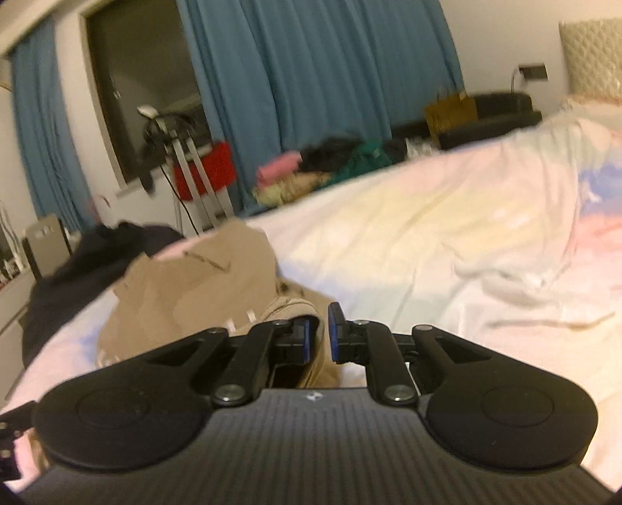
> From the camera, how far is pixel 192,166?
approximately 117.2 centimetres
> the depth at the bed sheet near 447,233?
approximately 37.6 centimetres
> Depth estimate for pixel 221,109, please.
approximately 140.2 centimetres
